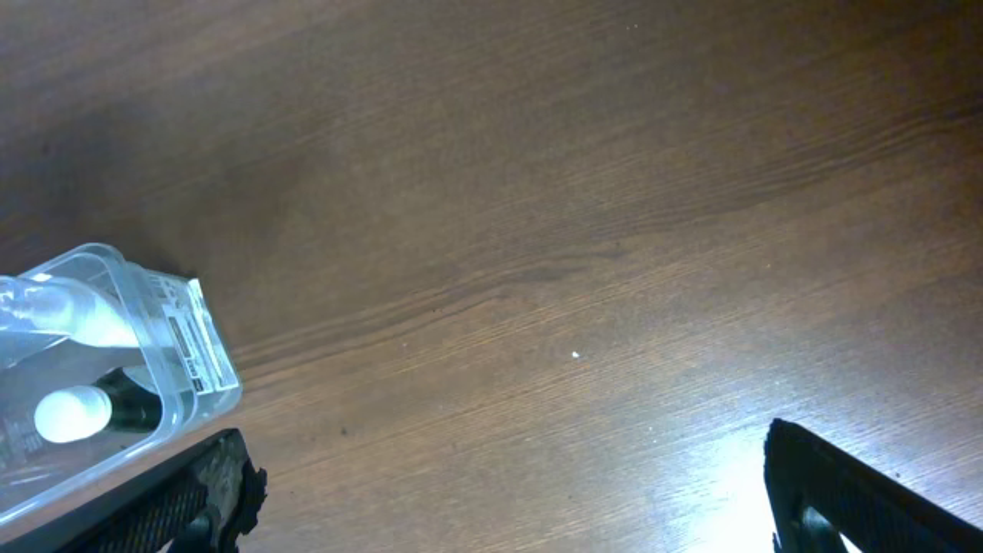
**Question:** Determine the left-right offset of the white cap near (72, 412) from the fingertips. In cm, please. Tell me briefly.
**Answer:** From here, 23.7 centimetres left.

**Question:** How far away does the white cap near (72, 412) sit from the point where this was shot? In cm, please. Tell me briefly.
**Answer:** Around 28.1 centimetres.

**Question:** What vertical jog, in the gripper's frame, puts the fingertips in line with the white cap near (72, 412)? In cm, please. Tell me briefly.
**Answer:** Move the gripper 11.7 centimetres down.

